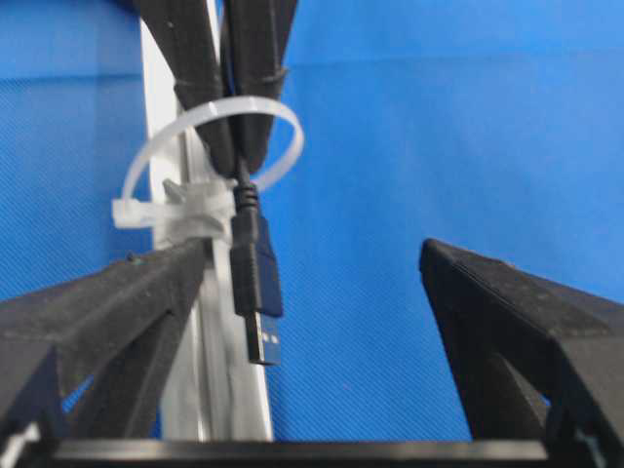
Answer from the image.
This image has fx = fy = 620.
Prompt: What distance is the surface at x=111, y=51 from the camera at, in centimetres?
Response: 27.0 cm.

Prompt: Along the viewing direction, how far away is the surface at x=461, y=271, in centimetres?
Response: 12.2 cm.

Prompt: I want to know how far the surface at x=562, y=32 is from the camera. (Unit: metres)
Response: 0.295 m.

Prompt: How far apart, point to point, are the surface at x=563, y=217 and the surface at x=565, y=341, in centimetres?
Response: 17.4 cm.

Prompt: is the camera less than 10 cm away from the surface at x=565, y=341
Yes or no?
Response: Yes.

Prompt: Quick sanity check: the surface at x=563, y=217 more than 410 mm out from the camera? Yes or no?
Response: No.

